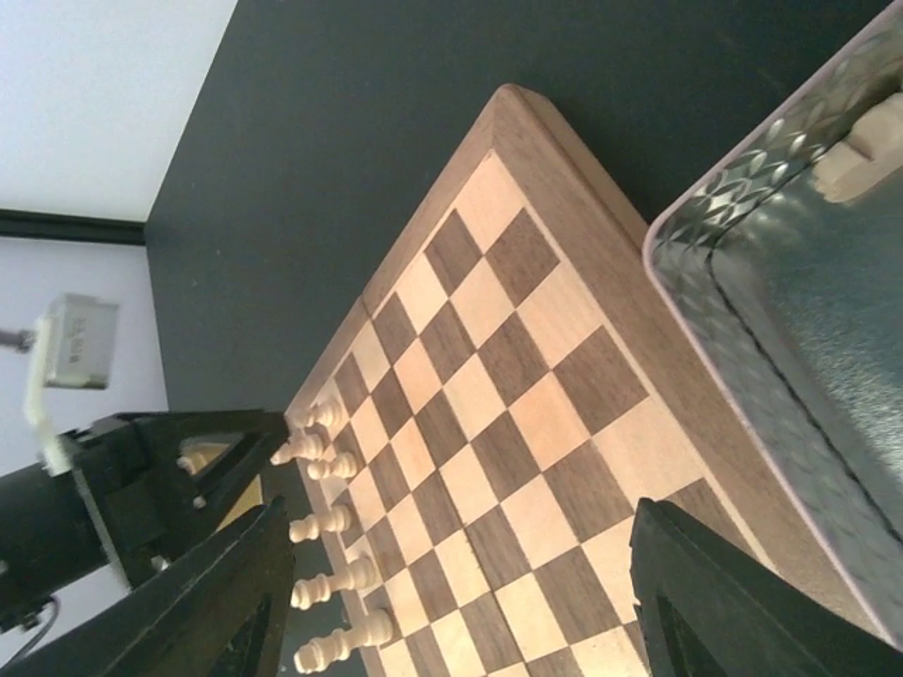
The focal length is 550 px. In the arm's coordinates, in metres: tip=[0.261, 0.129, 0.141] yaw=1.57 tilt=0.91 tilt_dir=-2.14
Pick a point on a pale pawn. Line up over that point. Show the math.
Pale pawn: pixel (320, 652)
Going straight down, the gripper lands at: (724, 442)
Gap right in the picture ≈ -0.183 m
Gap up in the picture ≈ -0.130 m
Picture right, in the arm's axes = (cos(yaw), sin(yaw)) = (cos(1.57), sin(1.57)) = (0.001, 1.000)
Picture up, in the arm's axes = (-sin(yaw), cos(yaw)) = (-1.000, 0.001)
Move = gap right × picture right + gap up × picture up = -0.183 × (0.001, 1.000) + (-0.130) × (-1.000, 0.001) = (0.130, -0.183) m
New position = tip + move = (0.261, 0.129) + (0.130, -0.183) = (0.391, -0.054) m
Length of the move = √(0.130² + (-0.183)²) = 0.224 m
Lined up before moving (within 0.02 m)? 0.224 ≥ 0.02, so no
